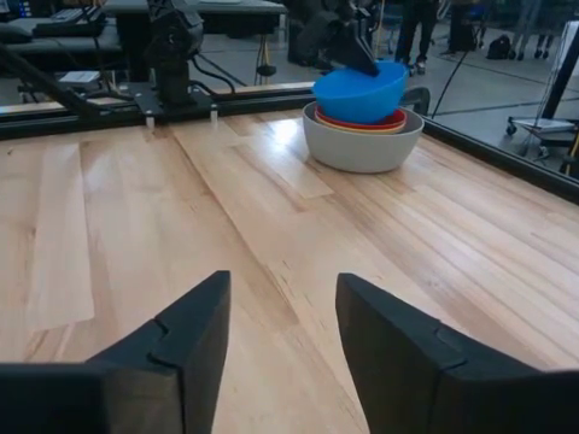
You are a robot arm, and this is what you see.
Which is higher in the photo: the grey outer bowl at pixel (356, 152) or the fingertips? the grey outer bowl at pixel (356, 152)
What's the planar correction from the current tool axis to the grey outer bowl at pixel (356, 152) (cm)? right 11.4 centimetres, down 3.7 centimetres
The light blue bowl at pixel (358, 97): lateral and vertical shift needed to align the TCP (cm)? right 11.3 centimetres, up 2.9 centimetres
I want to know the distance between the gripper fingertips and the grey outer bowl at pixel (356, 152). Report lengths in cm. 40.5 centimetres
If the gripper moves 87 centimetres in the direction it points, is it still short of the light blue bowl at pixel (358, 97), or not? no
